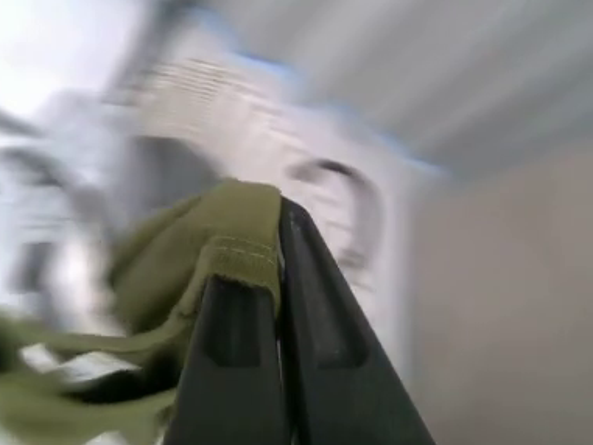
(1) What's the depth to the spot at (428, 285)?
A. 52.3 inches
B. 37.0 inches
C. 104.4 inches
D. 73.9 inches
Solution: A
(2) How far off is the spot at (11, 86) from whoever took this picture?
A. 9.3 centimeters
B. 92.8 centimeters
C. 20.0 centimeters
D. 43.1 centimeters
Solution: B
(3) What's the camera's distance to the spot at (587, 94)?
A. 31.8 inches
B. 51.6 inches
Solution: B
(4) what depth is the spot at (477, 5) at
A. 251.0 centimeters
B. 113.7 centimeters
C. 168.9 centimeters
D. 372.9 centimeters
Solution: B
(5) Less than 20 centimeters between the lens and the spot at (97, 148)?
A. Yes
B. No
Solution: B
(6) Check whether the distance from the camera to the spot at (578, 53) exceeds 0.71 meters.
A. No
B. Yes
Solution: B
